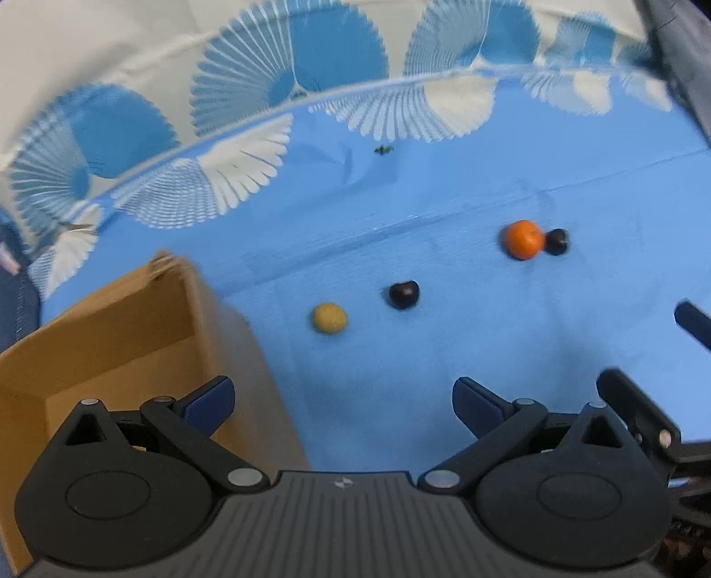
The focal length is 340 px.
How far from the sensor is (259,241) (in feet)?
1.07

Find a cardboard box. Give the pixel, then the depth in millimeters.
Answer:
(129,321), 205 millimeters

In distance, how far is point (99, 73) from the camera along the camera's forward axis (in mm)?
240

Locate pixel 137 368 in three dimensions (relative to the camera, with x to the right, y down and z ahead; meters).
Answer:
(-0.198, 0.071, 0.252)

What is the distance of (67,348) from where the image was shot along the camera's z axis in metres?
0.19

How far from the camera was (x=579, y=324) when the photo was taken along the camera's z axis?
0.883 ft

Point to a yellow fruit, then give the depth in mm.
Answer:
(328,318), 277 mm

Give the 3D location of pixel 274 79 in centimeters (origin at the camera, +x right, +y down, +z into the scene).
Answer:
(-10.0, -26.6, 35.5)

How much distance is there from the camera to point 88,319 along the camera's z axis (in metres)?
0.18

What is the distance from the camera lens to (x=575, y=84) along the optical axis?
0.41m

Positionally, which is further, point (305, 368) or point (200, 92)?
point (200, 92)

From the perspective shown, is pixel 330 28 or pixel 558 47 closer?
pixel 330 28

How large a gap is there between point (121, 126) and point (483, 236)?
0.44 meters

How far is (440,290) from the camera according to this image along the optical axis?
0.29m

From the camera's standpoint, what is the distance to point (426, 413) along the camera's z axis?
0.836 ft

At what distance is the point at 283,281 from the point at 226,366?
0.15 metres

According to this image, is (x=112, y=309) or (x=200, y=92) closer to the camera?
(x=112, y=309)

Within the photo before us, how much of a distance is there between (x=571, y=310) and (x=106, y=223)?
0.56m

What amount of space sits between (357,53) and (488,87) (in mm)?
195
